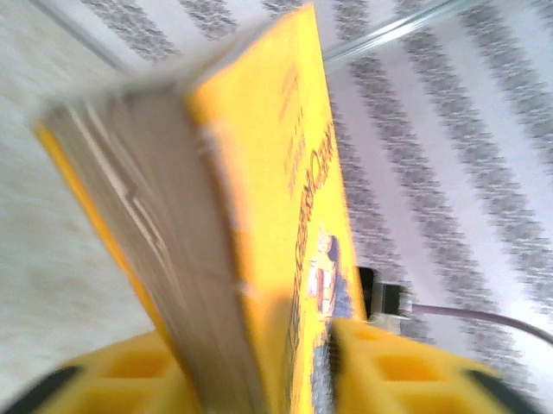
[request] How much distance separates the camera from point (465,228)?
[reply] As far as I can tell, point (465,228) is 696 mm from the camera.
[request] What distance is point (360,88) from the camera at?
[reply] Relative to the camera, point (360,88) sits at a depth of 819 mm.
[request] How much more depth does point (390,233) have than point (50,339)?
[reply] Along the optical axis, point (390,233) is offset behind point (50,339) by 410 mm.
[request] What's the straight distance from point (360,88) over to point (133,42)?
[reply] As the crow flies, point (360,88) to point (133,42) is 512 mm.
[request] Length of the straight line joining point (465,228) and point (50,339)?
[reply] Measured point to point, point (465,228) and point (50,339) are 723 mm apart.
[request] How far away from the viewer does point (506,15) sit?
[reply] The depth at point (506,15) is 740 mm.
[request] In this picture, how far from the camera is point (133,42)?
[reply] Point (133,42) is at a depth of 649 mm.
